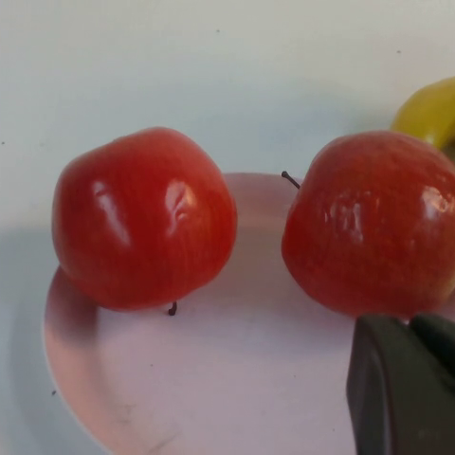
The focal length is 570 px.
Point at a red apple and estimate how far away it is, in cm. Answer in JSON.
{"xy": [382, 231], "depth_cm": 19.6}
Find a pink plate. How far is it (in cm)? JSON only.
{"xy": [241, 374], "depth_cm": 24.6}
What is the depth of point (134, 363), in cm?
25.1
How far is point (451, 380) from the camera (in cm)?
8.5
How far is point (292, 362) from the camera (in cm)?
24.9
